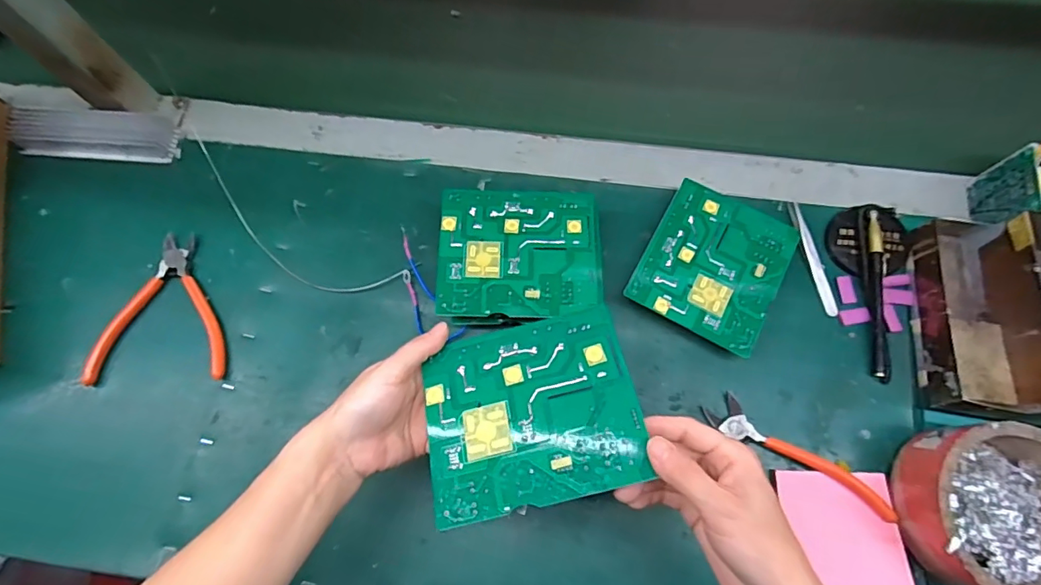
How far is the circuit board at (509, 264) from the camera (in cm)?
42.2
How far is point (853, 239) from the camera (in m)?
0.45
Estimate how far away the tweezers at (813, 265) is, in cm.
45.5
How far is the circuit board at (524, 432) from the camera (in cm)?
31.2
